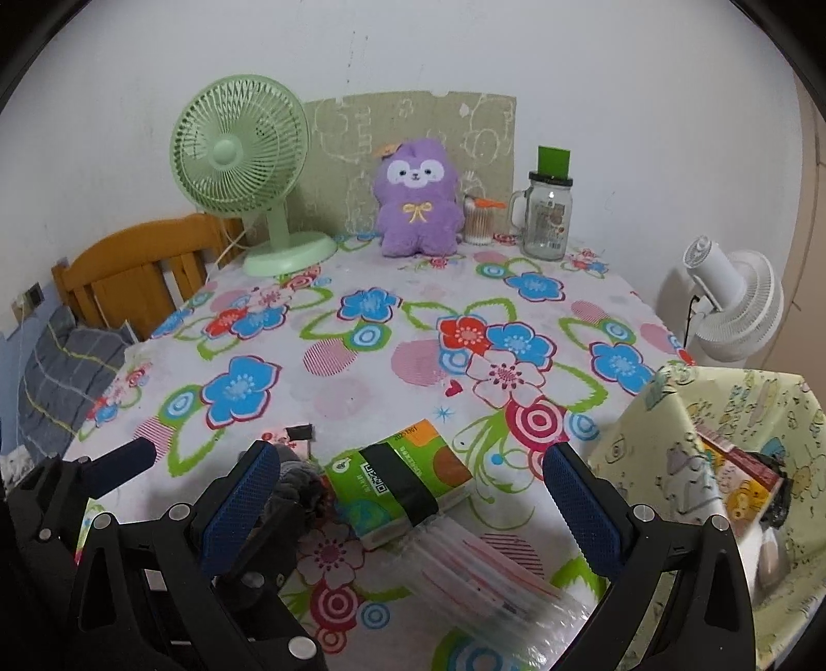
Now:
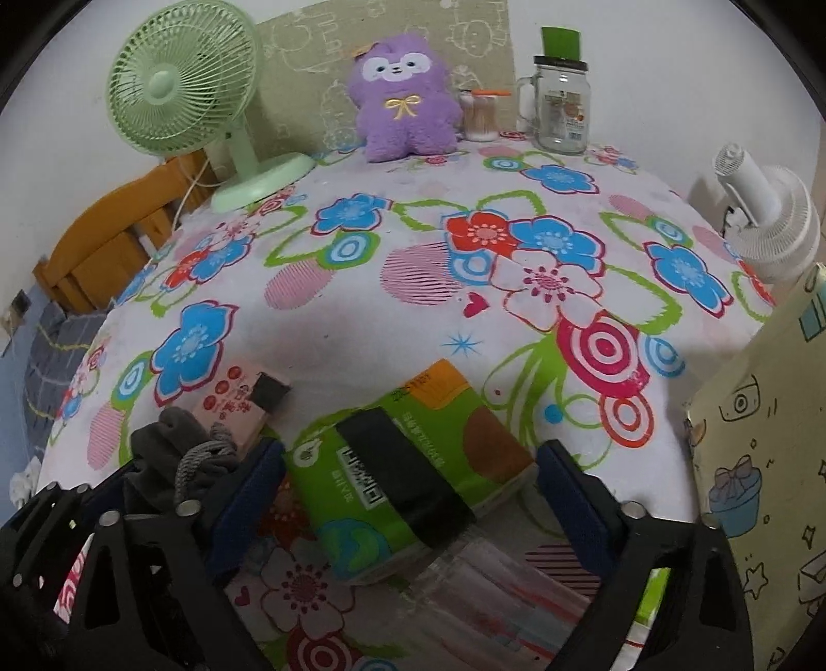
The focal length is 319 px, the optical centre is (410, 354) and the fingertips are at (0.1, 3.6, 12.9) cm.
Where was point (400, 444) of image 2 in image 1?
[398, 462]
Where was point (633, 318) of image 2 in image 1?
[565, 401]
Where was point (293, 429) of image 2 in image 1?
[327, 456]
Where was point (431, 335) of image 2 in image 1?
[423, 406]
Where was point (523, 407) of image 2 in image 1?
[477, 453]
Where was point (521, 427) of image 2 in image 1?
[475, 465]
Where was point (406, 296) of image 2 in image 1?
[407, 378]
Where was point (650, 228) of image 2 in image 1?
[600, 330]
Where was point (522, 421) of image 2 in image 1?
[476, 461]
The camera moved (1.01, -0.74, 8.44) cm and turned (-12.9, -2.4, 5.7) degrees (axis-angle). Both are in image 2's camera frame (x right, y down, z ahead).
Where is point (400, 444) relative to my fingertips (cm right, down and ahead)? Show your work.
Same point in image 1: (398, 462)
Lens distortion: too large to triangulate
Estimated depth ≈ 9.7 cm
Right of the camera = (x − centre x) × depth / focal length = (400 − 410) × 9.7 / 319 = -0.3 cm
Down from the camera = (y − centre y) × depth / focal length = (444 − 354) × 9.7 / 319 = 2.7 cm
Offset = (right, down, depth) − fingertips = (-0.3, 2.7, 9.7) − (0.1, 3.6, 12.9) = (-0.4, -0.9, -3.2) cm
Would the fingertips close on that exact spot? maybe
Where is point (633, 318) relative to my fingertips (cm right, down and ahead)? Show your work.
Same point in image 1: (565, 401)
Lens distortion: too large to triangulate
Estimated depth ≈ 14.6 cm
Right of the camera ≈ 12.5 cm
Down from the camera ≈ -2.0 cm
Offset = (right, down, depth) − fingertips = (12.5, -2.0, 14.6) − (0.1, 3.6, 12.9) = (12.4, -5.6, 1.7) cm
Would the fingertips close on that exact spot? no
